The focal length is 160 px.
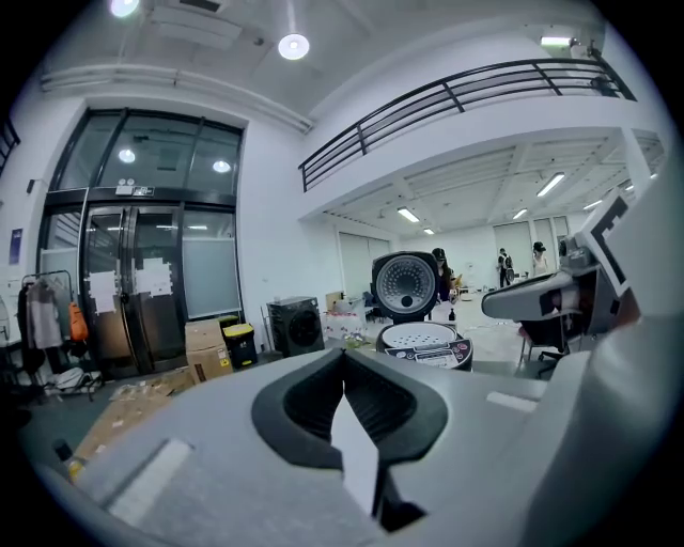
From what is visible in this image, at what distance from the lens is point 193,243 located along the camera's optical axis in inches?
79.75

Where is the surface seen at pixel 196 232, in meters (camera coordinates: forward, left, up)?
(2.051, 2.306, 0.633)

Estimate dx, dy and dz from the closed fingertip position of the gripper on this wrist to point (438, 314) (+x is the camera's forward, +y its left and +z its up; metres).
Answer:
(1.622, -1.194, -0.469)

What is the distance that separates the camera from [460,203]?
10.728ft

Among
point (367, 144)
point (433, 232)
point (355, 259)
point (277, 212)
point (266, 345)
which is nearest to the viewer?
point (367, 144)

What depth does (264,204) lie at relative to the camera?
2660 millimetres

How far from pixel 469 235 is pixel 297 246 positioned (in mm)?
6086

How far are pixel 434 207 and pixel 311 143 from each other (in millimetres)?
3419

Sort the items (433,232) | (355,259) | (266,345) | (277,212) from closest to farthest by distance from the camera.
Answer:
(266,345)
(277,212)
(355,259)
(433,232)

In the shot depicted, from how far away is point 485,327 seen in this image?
2.43m

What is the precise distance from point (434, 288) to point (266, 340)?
8.875 feet

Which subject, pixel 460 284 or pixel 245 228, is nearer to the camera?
pixel 245 228

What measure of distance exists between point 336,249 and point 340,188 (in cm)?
176.8

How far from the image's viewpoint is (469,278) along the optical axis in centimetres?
506.3

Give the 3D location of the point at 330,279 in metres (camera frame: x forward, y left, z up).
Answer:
(3.737, 0.199, -0.184)

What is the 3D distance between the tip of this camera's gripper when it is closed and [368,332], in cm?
360.3

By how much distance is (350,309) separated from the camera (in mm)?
3346

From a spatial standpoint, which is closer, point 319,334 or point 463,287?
point 319,334

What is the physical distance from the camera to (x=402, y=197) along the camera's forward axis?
121.05 inches

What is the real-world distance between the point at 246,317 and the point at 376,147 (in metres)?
3.45

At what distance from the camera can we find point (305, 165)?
317.0 cm

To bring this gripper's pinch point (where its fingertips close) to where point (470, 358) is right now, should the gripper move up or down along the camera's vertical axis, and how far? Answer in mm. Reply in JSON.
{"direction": "down", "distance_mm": 138}

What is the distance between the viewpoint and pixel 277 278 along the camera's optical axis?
9.076 ft

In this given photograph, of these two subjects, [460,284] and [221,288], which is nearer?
[221,288]

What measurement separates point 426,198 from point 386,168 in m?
1.74

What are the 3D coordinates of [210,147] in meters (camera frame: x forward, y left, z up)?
(2.098, 2.459, 2.359)

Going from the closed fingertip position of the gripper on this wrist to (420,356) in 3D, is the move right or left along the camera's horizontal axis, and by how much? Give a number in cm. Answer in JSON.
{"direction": "right", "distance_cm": 17.1}
